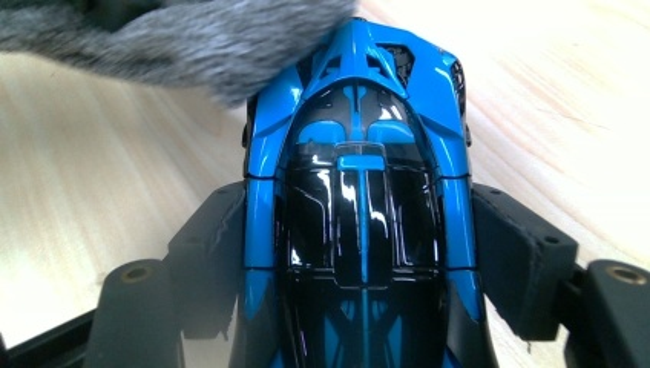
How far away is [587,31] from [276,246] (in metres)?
0.252

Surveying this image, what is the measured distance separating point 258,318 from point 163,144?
0.495 feet

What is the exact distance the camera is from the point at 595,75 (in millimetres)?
200

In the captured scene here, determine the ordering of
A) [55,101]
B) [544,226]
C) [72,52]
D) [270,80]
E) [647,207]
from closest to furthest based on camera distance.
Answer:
[544,226] < [270,80] < [72,52] < [647,207] < [55,101]

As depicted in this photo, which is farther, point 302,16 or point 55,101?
point 55,101

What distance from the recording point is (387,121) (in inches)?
3.31

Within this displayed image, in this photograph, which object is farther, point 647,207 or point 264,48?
point 647,207

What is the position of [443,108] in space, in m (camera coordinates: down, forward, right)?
(-0.019, 0.085, 0.031)

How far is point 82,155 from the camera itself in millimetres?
191

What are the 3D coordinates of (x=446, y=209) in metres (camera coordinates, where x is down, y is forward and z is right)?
(0.006, 0.080, 0.029)

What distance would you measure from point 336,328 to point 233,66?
7.9 cm

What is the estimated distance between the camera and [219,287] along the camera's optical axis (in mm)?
69

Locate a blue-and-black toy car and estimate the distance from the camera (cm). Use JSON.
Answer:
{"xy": [361, 192], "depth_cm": 7.8}

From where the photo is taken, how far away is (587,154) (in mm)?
180

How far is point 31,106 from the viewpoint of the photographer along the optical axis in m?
0.207

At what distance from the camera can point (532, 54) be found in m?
0.208

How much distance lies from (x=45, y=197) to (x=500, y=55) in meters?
0.280

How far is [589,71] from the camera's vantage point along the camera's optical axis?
20.1 centimetres
